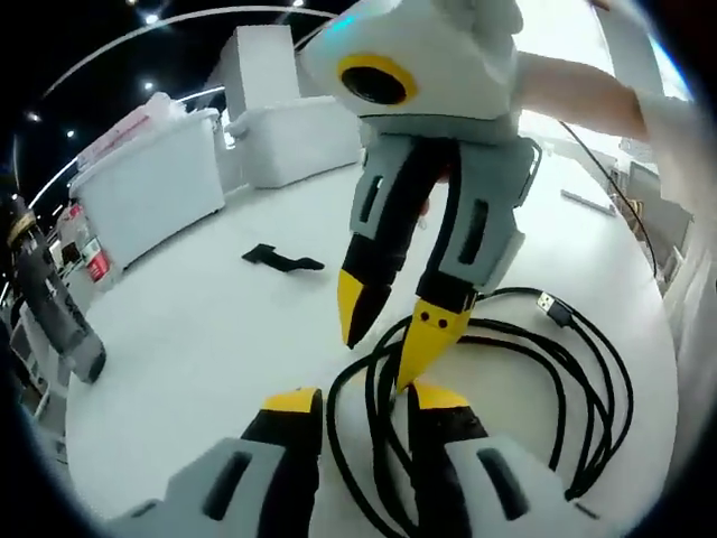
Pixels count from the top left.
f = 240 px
Depth reading at the white desk located at (202, 336)?
A. 19.7 inches
B. 11.6 inches
C. 33.5 inches
D. 6.8 inches
=> D
How far does pixel (272, 210) lie from the point of view of this shot?
A. 9.9 inches
B. 17.2 inches
=> B
How far are the white desk located at (202, 336) and pixel (490, 323) from each other?
A. 17.7 inches
B. 9.4 inches
=> B
From the camera, how far is pixel (447, 226)?
A. 12.5 inches
B. 3.7 inches
C. 8.4 inches
D. 5.6 inches
=> B
